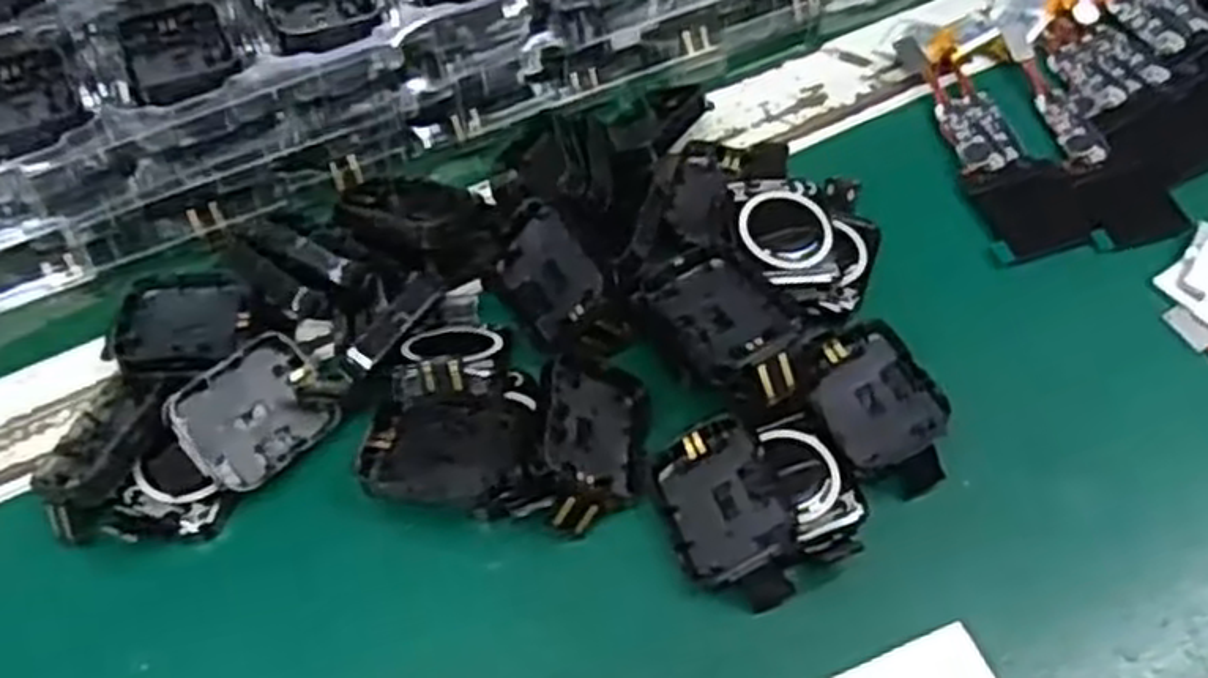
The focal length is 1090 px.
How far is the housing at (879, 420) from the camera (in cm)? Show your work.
Edges: (826, 336), (940, 481)
Real size: about 5.2 cm
Size in pixels = sqrt((940 - 826)^2 + (481 - 336)^2) = 184 px
Distance = focal length * real size / size in pixels = 1090 * 5.2 / 184 = 30.8 cm
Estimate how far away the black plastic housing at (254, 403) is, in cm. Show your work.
Edges: (188, 457), (316, 366)
Real size: about 4.3 cm
Size in pixels = sqrt((316 - 188)^2 + (457 - 366)^2) = 157 px
Distance = focal length * real size / size in pixels = 1090 * 4.3 / 157 = 29.9 cm
